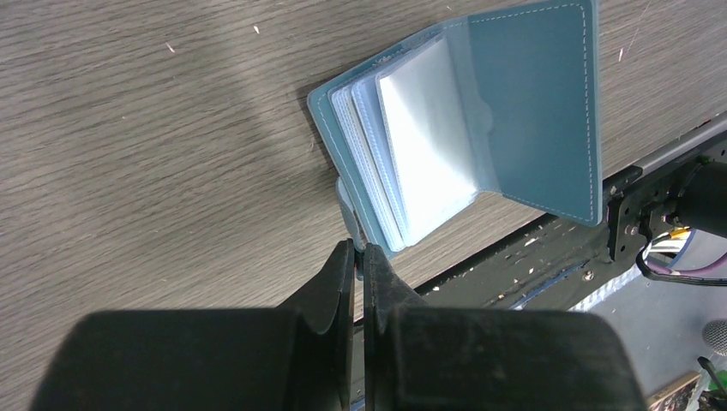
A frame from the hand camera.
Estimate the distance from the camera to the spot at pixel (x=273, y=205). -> 18.4cm
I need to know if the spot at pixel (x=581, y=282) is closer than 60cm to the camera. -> yes
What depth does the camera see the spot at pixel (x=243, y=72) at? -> 15.8cm
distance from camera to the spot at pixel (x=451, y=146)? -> 19.5cm
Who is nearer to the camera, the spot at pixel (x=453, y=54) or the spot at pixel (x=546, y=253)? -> the spot at pixel (x=453, y=54)
